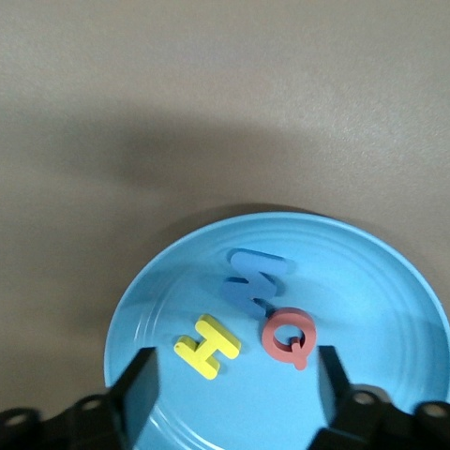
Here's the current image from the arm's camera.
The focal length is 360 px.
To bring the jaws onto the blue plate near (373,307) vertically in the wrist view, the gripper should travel 0.7cm up.
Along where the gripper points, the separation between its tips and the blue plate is 4.7cm.
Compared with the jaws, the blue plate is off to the right.
